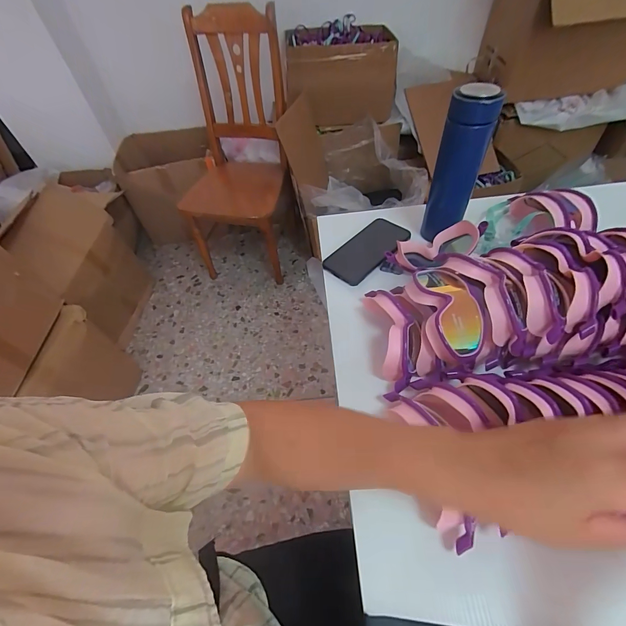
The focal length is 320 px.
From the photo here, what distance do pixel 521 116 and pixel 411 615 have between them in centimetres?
160.6

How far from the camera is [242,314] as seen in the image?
4.738 ft

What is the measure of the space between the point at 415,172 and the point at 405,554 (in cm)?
126.9

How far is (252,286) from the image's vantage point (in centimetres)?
154.1

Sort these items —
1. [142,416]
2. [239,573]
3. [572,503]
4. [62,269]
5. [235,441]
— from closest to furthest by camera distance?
1. [572,503]
2. [142,416]
3. [235,441]
4. [239,573]
5. [62,269]

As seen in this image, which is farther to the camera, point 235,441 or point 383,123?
point 383,123

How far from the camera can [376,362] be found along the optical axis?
43.4cm

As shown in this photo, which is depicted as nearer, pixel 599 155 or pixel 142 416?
pixel 142 416

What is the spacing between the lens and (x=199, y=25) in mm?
1226

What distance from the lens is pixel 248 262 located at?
1.644 meters

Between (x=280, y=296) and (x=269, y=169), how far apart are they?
1.874 feet

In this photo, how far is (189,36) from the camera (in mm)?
1388

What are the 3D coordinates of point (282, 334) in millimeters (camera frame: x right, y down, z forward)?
(-131, 90, 1366)

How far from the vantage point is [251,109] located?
157.4cm

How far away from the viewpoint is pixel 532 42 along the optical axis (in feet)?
3.371

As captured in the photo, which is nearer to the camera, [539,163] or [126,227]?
[539,163]

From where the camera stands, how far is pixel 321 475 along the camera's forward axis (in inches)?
12.66

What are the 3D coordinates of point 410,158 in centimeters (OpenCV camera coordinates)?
(41.7, -66.3, 138.4)

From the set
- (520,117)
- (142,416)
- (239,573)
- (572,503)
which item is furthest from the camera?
(520,117)

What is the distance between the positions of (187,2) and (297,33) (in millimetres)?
413

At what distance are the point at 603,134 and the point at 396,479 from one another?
1728 millimetres

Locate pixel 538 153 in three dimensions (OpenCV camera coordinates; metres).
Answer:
(0.972, -0.686, 1.391)

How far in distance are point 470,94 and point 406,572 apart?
527mm
